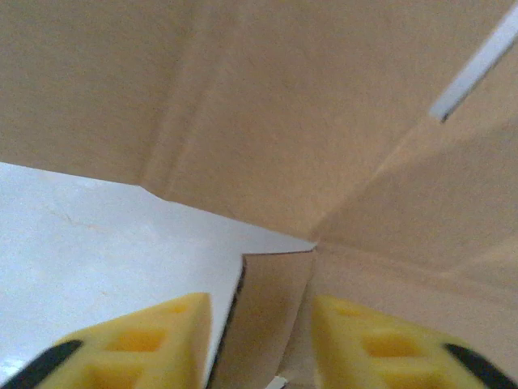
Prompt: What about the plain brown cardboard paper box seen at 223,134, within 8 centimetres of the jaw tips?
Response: Yes.

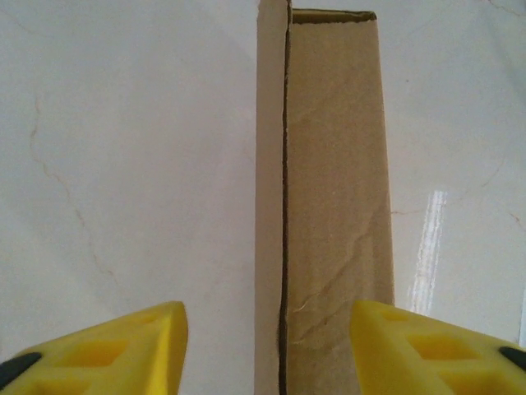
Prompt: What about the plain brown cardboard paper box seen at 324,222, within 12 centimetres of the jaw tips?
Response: Yes.

